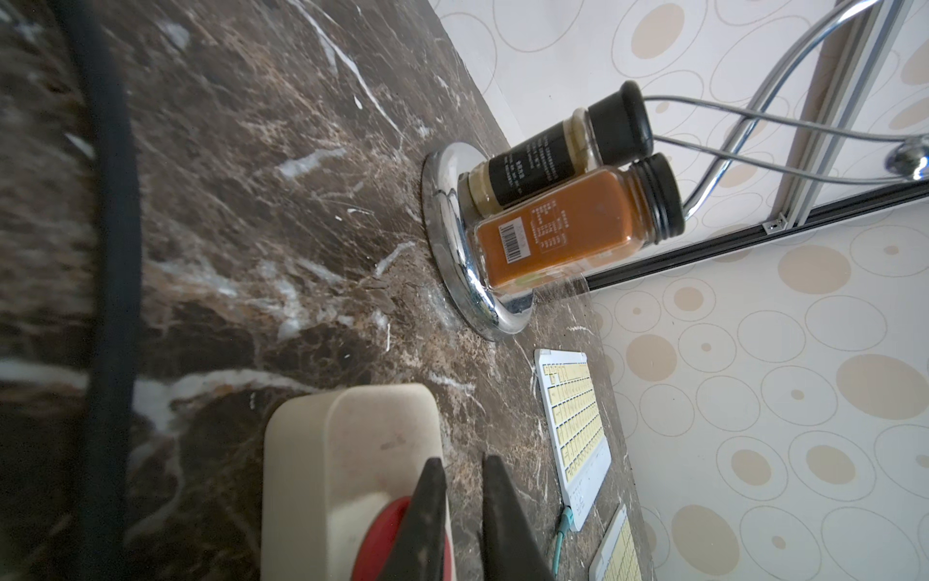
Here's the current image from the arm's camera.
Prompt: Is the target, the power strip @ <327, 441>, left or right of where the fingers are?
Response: left

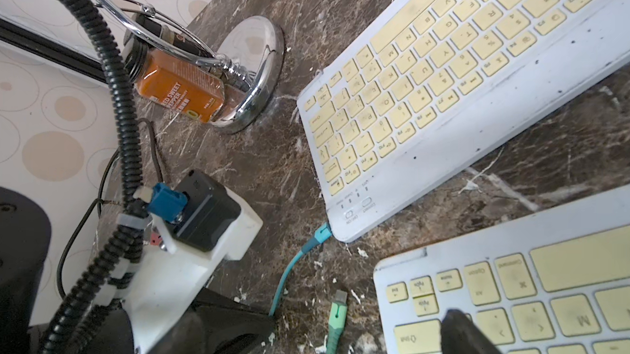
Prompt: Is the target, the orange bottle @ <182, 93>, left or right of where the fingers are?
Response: left

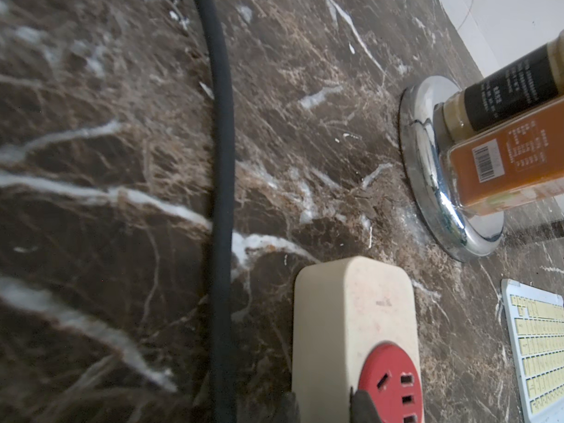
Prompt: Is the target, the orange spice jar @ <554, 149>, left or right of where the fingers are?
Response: right

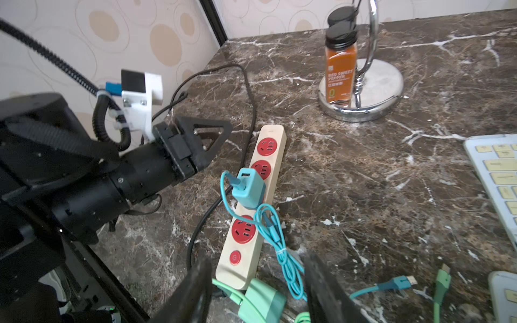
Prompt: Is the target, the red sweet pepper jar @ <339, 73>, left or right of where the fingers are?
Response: right

